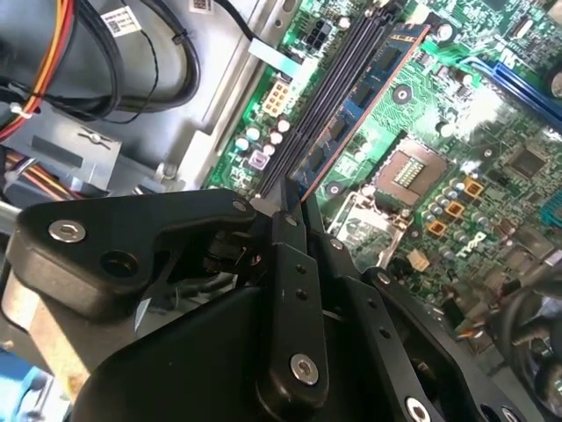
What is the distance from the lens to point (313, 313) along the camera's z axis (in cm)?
7.8

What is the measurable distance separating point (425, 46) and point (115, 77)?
179 millimetres

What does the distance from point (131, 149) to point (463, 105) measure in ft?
0.73

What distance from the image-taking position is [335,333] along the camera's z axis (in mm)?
85

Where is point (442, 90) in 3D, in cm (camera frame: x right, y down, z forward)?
(10.0, -7.5, 21.4)

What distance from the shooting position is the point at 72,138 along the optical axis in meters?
0.18

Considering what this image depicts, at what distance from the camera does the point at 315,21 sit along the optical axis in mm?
194

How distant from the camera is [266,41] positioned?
20.8cm

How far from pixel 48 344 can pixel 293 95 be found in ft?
0.59

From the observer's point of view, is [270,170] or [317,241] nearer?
[317,241]

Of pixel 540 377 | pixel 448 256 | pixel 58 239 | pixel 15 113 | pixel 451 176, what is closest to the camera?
pixel 58 239

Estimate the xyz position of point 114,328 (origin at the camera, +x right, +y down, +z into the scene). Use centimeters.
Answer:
(-3.2, 2.3, 6.6)

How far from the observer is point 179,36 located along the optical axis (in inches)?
7.80

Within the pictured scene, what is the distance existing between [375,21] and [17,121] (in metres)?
0.19

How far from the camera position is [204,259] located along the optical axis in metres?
0.11

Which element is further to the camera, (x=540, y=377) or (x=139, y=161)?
(x=139, y=161)

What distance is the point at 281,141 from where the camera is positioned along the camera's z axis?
0.22 metres

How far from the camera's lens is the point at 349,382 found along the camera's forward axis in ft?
0.24

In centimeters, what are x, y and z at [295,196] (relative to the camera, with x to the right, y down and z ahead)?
(0.6, -0.6, 14.5)

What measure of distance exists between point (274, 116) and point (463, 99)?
119 millimetres

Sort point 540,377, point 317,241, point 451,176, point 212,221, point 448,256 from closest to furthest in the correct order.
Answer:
point 212,221, point 317,241, point 540,377, point 451,176, point 448,256

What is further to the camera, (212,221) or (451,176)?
(451,176)

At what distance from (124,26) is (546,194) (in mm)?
306
